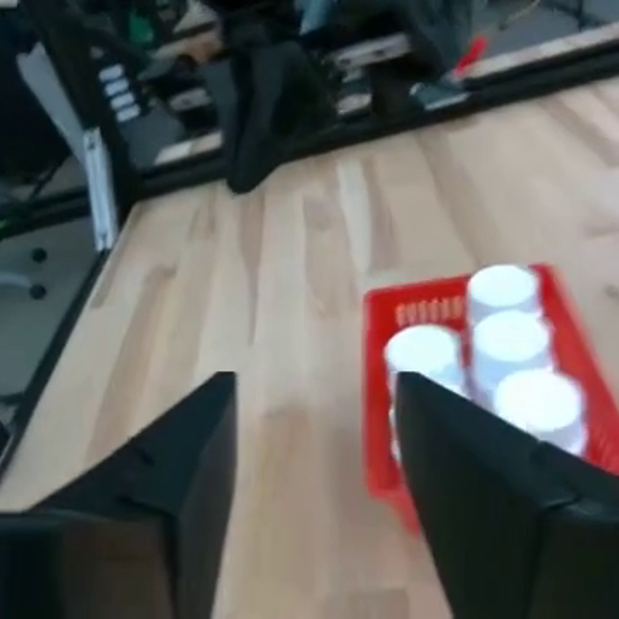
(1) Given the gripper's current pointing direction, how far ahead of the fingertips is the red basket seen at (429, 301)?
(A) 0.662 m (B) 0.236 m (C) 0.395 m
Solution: (B) 0.236 m
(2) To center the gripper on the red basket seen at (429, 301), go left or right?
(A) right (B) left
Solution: (A) right
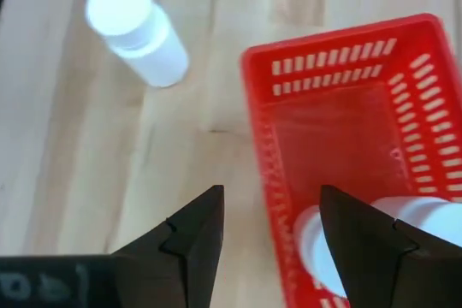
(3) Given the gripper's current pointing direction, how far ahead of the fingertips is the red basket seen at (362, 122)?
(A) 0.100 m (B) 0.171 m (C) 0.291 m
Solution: (A) 0.100 m
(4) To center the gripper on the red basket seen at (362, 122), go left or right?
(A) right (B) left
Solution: (A) right
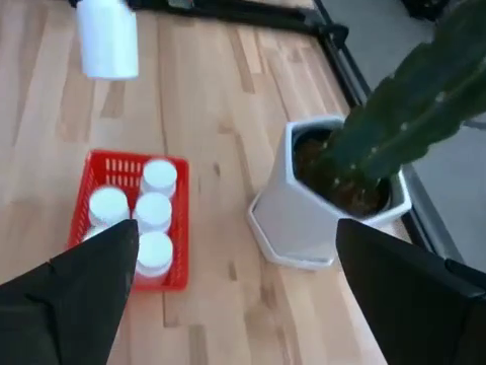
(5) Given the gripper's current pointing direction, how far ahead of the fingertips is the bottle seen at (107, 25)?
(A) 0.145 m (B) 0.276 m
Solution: (A) 0.145 m
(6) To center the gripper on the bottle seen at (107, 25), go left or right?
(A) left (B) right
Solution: (A) left
